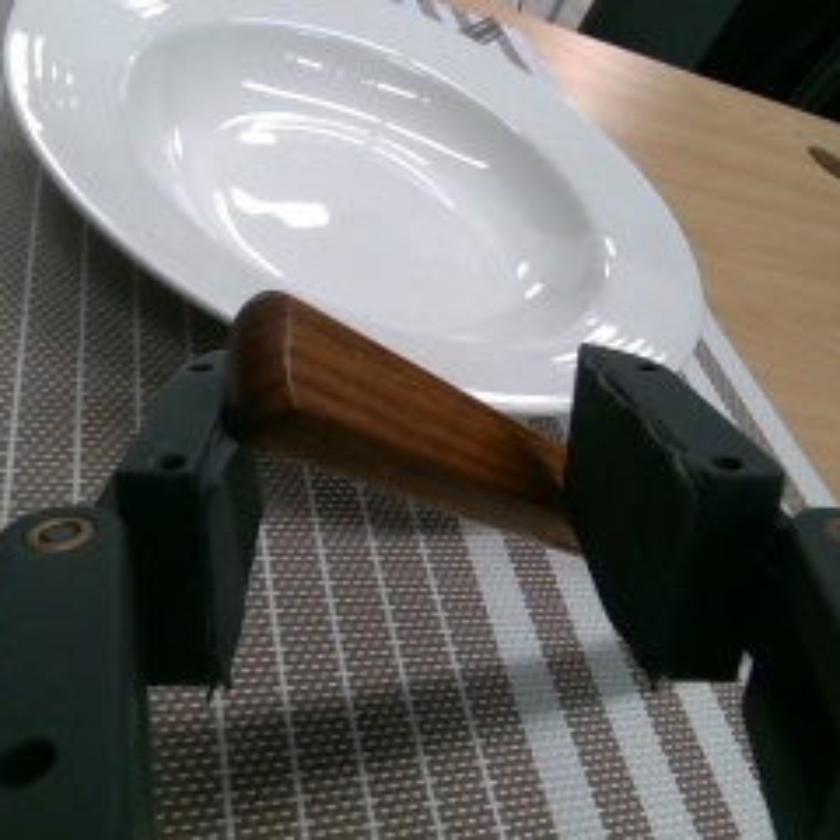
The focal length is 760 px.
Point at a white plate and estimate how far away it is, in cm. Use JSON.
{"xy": [309, 148], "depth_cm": 25.4}
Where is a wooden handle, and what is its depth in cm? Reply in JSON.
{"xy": [334, 404], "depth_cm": 8.6}
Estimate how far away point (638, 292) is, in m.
0.229
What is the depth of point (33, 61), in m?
0.180
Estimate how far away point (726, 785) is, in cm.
16.6
